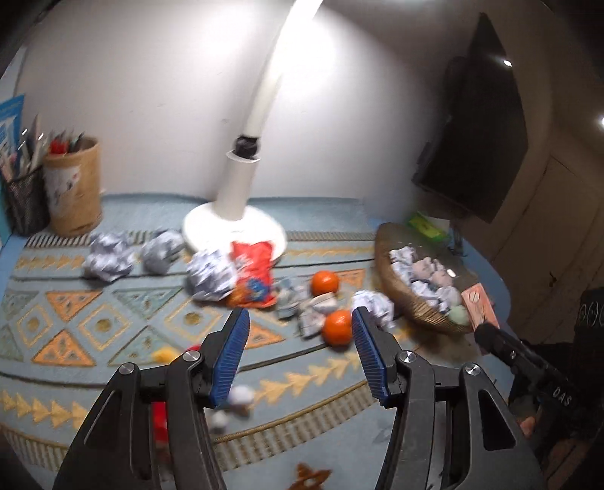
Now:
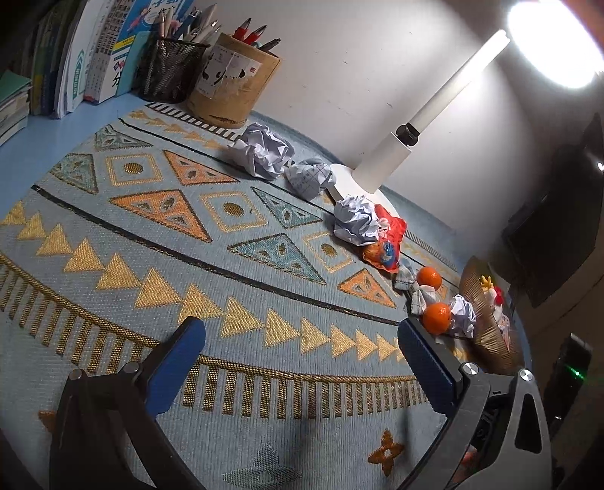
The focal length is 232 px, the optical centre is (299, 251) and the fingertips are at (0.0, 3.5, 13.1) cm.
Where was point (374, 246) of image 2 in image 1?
[235, 292]
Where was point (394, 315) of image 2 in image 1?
[283, 348]
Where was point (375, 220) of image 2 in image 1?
[223, 269]
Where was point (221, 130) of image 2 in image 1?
[83, 238]
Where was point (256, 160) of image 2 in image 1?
[102, 270]
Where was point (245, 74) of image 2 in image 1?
[72, 184]
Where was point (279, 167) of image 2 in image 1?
[126, 261]
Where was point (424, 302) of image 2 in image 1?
[320, 316]
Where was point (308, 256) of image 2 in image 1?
[173, 337]
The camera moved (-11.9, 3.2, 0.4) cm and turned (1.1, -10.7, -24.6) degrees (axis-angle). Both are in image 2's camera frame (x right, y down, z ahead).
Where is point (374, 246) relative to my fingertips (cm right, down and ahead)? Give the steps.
Match in image 1: (235, 292)
Lens distortion: small
Corrected for the turn = (235, 292) rotated by (-1.1, 10.7, 24.6) degrees = (267, 274)
Shift in x = 267 − 374 = -107 px
Pixels from centre = 267 − 299 = -32 px
Depth = (focal length × move right − pixels from centre × move ahead) ÷ shift = (232 × (-11.9) − (-32) × 0.4) ÷ (-107) = (-2760.8 − (-12.8)) ÷ (-107) = -2748 ÷ (-107) = 25.7 cm
Right of the camera ≈ 8.6 cm
Down from the camera ≈ -0.6 cm
From the fingertips = (right, down, depth) − fingertips = (8.6, -0.6, 25.7) − (0.0, 3.5, 13.1) = (8.6, -4.1, 12.6) cm
Between the fingers? no
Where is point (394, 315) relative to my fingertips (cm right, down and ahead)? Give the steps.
Match in image 1: (283, 348)
Lens distortion: too large to triangulate
Depth ≈ 22.6 cm
Right of the camera ≈ 10.1 cm
Down from the camera ≈ 6.8 cm
From the fingertips = (right, down, depth) − fingertips = (10.1, 6.8, 22.6) − (0.0, 3.5, 13.1) = (10.1, 3.3, 9.5) cm
Between the fingers? no
